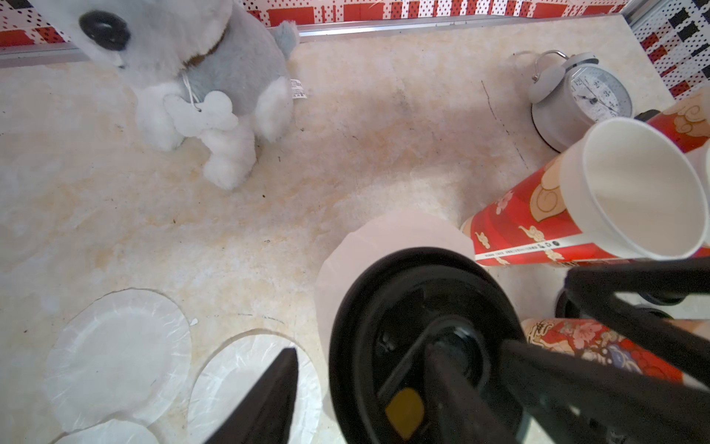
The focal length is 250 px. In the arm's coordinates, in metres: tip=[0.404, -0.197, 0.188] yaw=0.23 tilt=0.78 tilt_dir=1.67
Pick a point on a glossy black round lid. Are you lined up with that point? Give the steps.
Glossy black round lid: at (369, 307)
Going straight down, the gripper lands at: (359, 360)
Gap right in the image ~ 0.003 m
Gap up in the image ~ 0.018 m
Image right, in the arm's axes = (cos(yaw), sin(yaw)) = (cos(0.23), sin(0.23)) = (0.974, 0.228)
Image up, in the arm's axes = (-sin(yaw), cos(yaw)) = (-0.228, 0.974)
Move = gap right * image right + gap up * image up = 0.003 * (0.974, 0.228) + 0.018 * (-0.228, 0.974) = (-0.001, 0.018) m
Target = tip + move = (0.404, -0.197) + (-0.001, 0.018) = (0.403, -0.179) m
Length of the move = sqrt((-0.001)**2 + 0.018**2) = 0.018 m
Lined up (within 0.02 m)? 0.018 < 0.02, so yes
